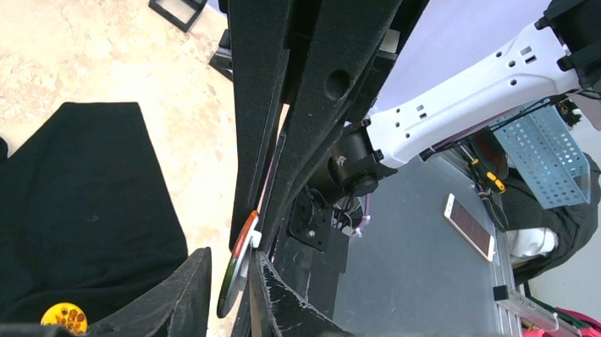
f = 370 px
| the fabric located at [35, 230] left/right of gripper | Left. |
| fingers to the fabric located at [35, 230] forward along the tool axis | 13.3 centimetres. |
